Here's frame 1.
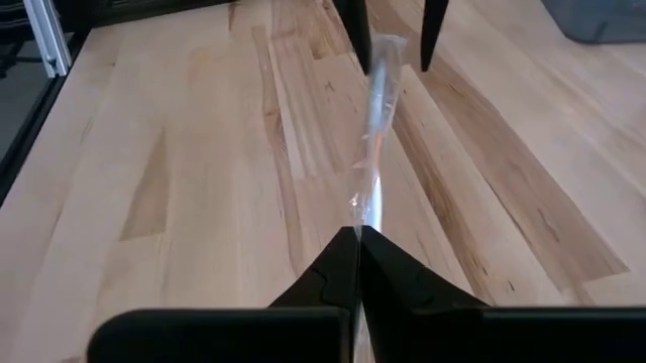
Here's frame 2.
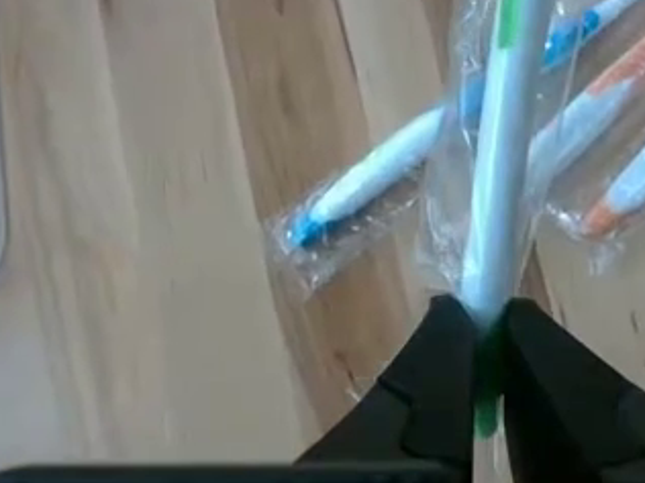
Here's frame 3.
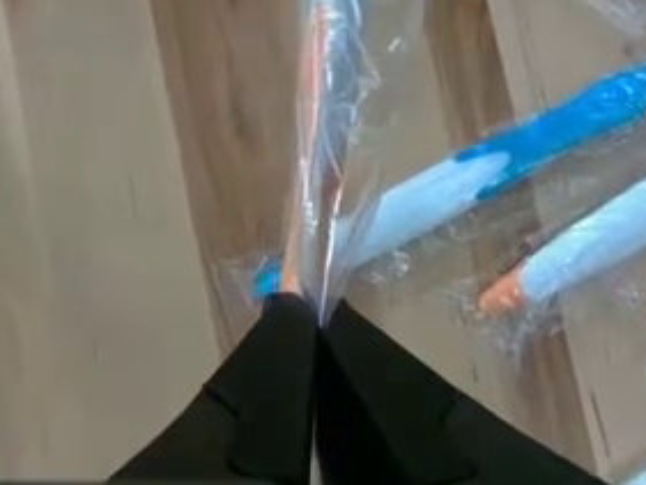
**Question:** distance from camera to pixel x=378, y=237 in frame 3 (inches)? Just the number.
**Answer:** 7.6

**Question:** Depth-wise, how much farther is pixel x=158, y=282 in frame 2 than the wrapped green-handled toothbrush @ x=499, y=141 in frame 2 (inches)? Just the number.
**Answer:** 5.2

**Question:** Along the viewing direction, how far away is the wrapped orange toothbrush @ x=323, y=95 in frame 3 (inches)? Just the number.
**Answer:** 7.8

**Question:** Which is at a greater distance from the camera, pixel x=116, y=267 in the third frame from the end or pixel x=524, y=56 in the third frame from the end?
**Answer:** pixel x=524, y=56 in the third frame from the end

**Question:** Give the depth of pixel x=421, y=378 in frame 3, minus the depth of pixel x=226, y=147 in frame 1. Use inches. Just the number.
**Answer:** -7.4

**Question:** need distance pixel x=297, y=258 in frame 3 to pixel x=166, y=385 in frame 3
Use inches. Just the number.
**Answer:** 2.0

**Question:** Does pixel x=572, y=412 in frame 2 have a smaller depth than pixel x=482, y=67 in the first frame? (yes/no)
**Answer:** yes

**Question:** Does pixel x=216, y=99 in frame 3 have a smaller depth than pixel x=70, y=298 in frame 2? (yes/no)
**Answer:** yes

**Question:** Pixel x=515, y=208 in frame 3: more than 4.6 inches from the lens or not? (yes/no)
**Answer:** yes

